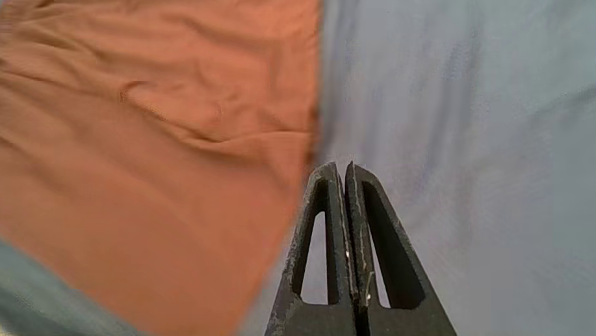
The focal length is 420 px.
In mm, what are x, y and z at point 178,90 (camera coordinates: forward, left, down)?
(546, 153, -98)

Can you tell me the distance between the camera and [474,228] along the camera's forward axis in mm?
428

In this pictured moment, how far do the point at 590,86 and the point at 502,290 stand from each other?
0.26m

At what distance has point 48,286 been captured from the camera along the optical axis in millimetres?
481

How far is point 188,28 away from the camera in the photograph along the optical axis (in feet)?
1.96

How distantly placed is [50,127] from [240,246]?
30.5cm

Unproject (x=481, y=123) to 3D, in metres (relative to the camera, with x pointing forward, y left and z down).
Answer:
(0.472, -0.208, -0.050)

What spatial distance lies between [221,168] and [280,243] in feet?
0.37

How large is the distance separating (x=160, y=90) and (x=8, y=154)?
209 mm

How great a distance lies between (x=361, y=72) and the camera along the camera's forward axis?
531mm

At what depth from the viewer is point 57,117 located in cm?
55.1

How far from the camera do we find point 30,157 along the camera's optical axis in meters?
0.53

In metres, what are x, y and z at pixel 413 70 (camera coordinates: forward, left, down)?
(0.518, -0.141, -0.119)

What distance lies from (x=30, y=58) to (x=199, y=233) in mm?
377

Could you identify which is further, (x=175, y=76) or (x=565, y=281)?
(x=175, y=76)

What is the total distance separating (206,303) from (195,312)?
0.01 meters

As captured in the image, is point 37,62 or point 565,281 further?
point 37,62

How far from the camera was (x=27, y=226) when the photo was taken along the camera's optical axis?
0.50m

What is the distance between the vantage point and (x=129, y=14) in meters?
0.62

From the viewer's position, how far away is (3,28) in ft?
2.12
